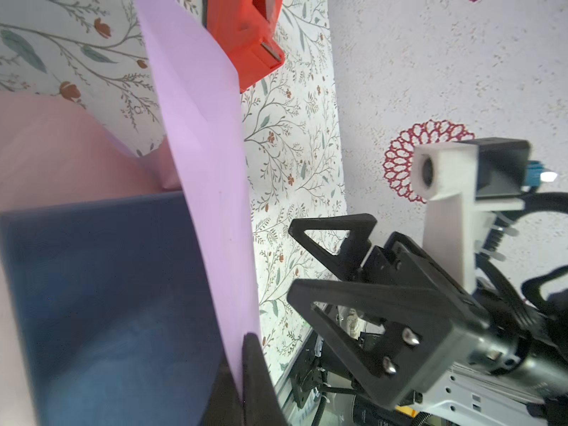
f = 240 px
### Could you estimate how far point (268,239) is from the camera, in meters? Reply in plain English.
From where the picture was taken, point (268,239) is about 0.33 m away.

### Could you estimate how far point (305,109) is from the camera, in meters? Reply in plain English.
From where the picture was taken, point (305,109) is about 0.44 m away.

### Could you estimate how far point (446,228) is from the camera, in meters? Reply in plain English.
From where the picture was taken, point (446,228) is about 0.18 m away.

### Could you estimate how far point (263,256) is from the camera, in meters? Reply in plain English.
From where the picture was taken, point (263,256) is about 0.32 m away.

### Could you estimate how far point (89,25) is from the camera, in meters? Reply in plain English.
From where the picture was taken, point (89,25) is about 0.14 m away.

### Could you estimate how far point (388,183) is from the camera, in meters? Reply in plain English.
From where the picture was taken, point (388,183) is about 0.64 m away.

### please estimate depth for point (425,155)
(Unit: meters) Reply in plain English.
Relative to the camera, point (425,155) sits at a depth of 0.17 m.

